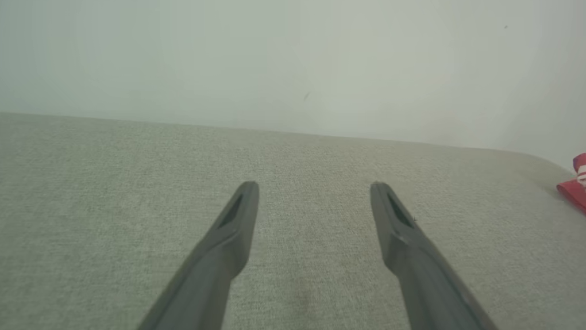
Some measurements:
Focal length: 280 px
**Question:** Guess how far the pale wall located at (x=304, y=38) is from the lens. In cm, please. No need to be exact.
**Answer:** 47 cm

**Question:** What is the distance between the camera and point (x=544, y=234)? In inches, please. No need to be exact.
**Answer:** 10 in

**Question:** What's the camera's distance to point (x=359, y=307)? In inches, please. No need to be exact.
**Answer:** 6 in

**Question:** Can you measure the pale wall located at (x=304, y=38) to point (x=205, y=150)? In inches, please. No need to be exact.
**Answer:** 12 in

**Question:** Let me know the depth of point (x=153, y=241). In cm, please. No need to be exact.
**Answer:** 16 cm

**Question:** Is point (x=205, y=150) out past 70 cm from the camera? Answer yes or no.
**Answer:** no

